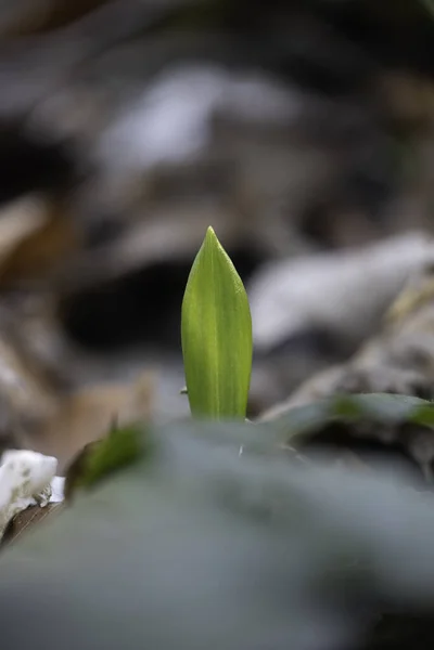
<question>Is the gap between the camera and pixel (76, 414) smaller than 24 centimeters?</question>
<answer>no</answer>
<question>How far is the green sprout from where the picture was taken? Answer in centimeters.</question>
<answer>35.1 centimeters</answer>
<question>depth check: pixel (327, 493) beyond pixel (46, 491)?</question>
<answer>no</answer>
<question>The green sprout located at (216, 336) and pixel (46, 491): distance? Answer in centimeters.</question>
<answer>5.1 centimeters</answer>
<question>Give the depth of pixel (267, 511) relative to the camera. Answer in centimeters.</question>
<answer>27.9 centimeters</answer>
